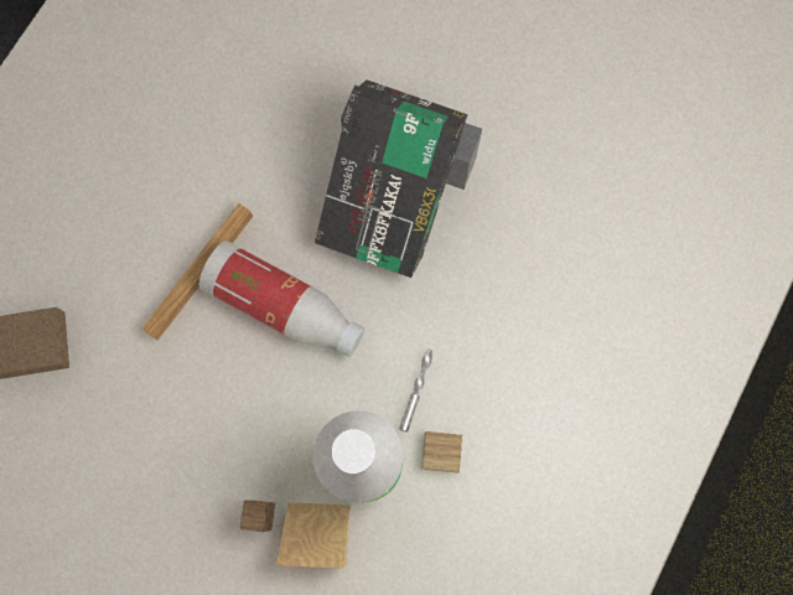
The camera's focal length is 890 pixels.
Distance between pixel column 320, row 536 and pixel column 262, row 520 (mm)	56 mm
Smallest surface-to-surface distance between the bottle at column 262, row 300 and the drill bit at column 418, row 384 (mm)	59 mm
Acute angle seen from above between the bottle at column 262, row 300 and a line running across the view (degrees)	29 degrees
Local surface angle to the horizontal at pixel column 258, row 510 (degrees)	2 degrees
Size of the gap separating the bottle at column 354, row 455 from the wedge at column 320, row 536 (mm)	5 mm
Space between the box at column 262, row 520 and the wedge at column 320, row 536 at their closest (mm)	11 mm
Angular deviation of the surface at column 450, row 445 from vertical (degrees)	90 degrees
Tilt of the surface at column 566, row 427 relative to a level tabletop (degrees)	0 degrees
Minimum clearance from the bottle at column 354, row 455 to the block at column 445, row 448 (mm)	17 mm
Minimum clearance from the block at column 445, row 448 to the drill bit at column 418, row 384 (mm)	14 mm
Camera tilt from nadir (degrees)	13 degrees
